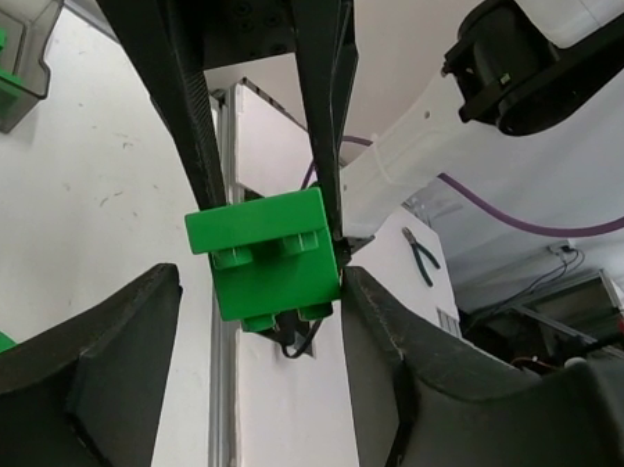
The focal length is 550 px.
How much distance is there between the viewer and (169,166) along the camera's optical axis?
2.017ft

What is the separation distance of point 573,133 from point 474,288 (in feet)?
6.288

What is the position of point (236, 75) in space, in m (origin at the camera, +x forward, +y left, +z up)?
(0.811, 0.115, 0.239)

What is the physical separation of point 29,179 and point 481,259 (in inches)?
94.93

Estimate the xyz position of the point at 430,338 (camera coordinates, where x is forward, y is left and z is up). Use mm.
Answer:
(94, -20, -18)

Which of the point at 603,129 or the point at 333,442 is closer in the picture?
the point at 333,442

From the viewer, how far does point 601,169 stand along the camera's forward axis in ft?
3.922

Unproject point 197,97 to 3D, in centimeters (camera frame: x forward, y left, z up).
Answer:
(16.6, 3.6, 4.2)

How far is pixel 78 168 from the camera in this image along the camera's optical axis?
510 millimetres

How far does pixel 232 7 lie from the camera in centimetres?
18.0

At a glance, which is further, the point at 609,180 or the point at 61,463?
the point at 609,180

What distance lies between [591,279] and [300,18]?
10.209 feet

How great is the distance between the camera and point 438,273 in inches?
43.81

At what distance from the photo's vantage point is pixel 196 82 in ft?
0.554

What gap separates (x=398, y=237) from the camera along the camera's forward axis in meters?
1.031

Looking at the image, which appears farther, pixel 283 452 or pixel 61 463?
pixel 283 452

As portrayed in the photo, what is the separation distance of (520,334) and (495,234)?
2.040 m

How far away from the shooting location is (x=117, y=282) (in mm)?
492

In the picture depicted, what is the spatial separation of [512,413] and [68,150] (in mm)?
537

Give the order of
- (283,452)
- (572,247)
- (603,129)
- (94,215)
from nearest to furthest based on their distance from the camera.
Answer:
(94,215) < (283,452) < (603,129) < (572,247)

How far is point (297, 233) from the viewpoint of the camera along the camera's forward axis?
0.409ft

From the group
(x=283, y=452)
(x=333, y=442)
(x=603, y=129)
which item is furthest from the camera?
(x=603, y=129)

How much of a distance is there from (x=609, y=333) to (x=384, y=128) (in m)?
2.326
